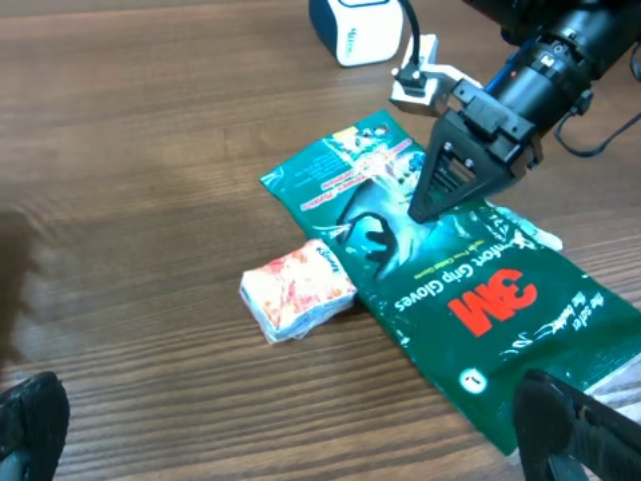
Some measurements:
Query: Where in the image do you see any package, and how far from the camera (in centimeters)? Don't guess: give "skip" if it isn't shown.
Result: column 490, row 287, 33.6 centimetres
